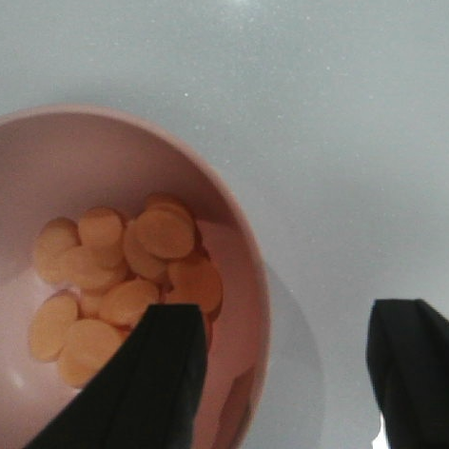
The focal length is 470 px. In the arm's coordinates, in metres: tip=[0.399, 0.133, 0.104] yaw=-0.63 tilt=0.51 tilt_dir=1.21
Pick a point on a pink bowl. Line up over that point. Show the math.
Pink bowl: pixel (48, 163)
Spot straight below the gripper: (315, 309)
Gap right in the picture ~ -0.092 m
Gap up in the picture ~ 0.058 m
Picture right, in the arm's axes = (cos(yaw), sin(yaw)) = (cos(-0.63), sin(-0.63)) = (0.808, -0.589)
Picture up, in the arm's axes = (-sin(yaw), cos(yaw)) = (0.589, 0.808)
Move = gap right * picture right + gap up * picture up = -0.092 * (0.808, -0.589) + 0.058 * (0.589, 0.808) = (-0.040, 0.101) m
Goal = tip + move = (0.399, 0.133) + (-0.040, 0.101) = (0.359, 0.234) m
Distance to move = sqrt((-0.040)**2 + 0.101**2) = 0.109 m
Lined up before moving (within 0.02 m)? 0.109 >= 0.02, so no
